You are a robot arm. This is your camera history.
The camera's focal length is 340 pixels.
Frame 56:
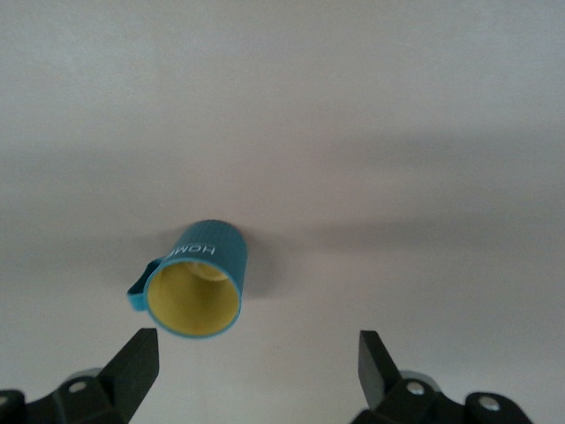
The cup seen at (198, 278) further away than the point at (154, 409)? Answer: nope
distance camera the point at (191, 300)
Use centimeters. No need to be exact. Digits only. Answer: 35
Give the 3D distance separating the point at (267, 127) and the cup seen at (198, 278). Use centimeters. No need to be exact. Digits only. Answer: 19
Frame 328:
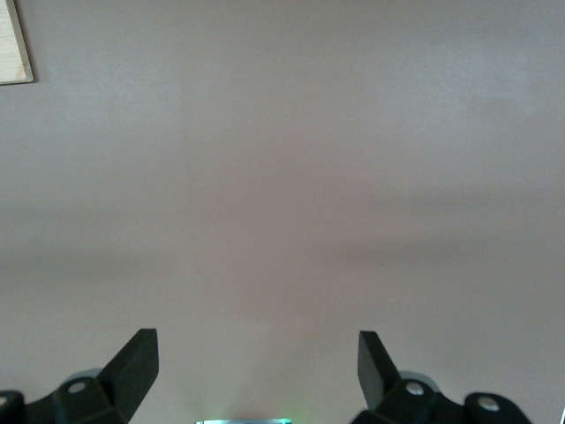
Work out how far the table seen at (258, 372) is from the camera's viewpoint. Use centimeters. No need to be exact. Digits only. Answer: 67
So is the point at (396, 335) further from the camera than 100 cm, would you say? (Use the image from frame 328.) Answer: nope
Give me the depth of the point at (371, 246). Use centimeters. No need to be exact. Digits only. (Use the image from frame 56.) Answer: 38
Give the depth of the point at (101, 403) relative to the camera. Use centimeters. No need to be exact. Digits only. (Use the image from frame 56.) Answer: 10
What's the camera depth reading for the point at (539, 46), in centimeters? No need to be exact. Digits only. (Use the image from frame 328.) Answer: 53
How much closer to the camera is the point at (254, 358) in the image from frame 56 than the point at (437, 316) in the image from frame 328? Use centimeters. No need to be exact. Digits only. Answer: 21
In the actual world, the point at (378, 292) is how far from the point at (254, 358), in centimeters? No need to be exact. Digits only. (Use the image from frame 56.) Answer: 18
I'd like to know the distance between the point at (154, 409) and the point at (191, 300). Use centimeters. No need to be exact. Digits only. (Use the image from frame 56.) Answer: 23
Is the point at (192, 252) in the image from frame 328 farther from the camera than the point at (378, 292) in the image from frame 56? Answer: yep
